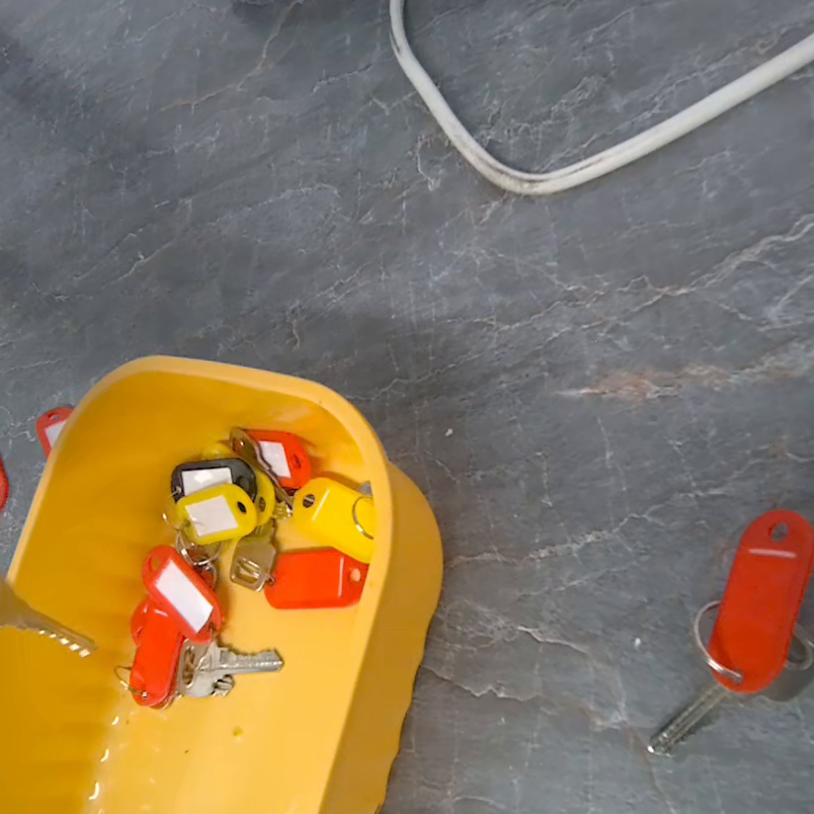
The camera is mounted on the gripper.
Prompt: How long is the red tag @ 770,574, as best you can tell, in mm? A rough figure will do.
Response: Roughly 49 mm at its longest.

Prompt: What's the camera's distance to the red-tagged key @ 177,587, in mm? A rough figure will do.
Response: The red-tagged key @ 177,587 sits about 285 mm away.

Prompt: distance between the red tag @ 770,574 and the red-tagged key @ 177,587, in mm? A rough figure will do.
Response: approx 222 mm

